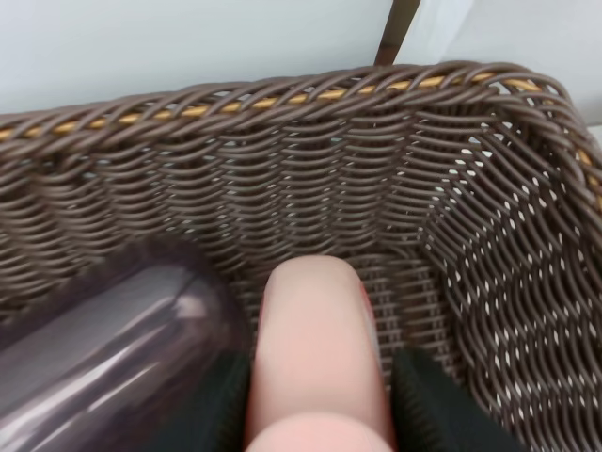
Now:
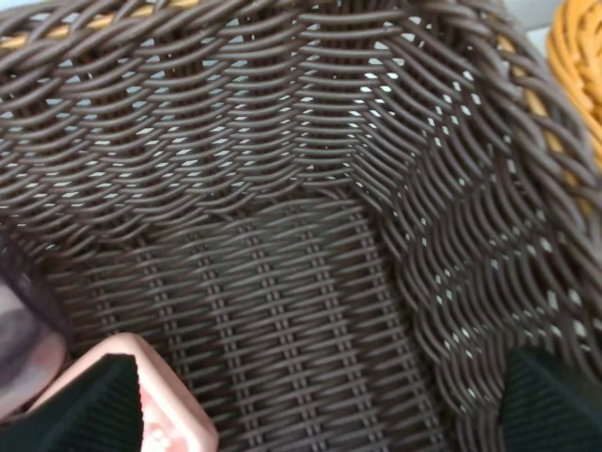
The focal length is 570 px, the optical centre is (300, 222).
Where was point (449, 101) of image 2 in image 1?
[526, 191]
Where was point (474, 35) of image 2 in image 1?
[558, 146]
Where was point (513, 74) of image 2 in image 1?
[588, 182]
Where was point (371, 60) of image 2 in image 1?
[463, 150]
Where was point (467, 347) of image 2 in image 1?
[518, 405]
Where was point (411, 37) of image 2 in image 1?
[501, 137]
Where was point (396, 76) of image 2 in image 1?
[482, 165]
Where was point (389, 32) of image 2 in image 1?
[484, 132]
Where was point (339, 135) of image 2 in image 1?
[421, 204]
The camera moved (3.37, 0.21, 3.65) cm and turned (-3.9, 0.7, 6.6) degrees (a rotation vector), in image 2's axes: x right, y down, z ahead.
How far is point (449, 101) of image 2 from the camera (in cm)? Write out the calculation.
Same point in image 1: (526, 191)
Lens distortion: small
Without the rotation = (526, 191) rotated by (3.9, -0.7, -6.6) degrees = (512, 127)
Shift in x = 512 − 449 = 63 px
Pixels from centre = 512 − 300 = 212 px
Depth = (focal length × move right − pixels from centre × move ahead) ÷ shift = (570 × 3.37 − 212 × 3.65) ÷ 63 = (1920.9 − 773.8) ÷ 63 = 1147.1 ÷ 63 = 18.2 cm
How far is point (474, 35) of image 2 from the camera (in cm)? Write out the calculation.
Same point in image 1: (558, 146)
Lens distortion: small
Without the rotation = (558, 146) rotated by (3.9, -0.7, -6.6) degrees = (540, 78)
Shift in x = 540 − 474 = 66 px
Pixels from centre = 540 − 300 = 240 px
Depth = (focal length × move right − pixels from centre × move ahead) ÷ shift = (570 × 3.37 − 240 × 3.65) ÷ 66 = (1920.9 − 876) ÷ 66 = 1044.9 ÷ 66 = 15.8 cm
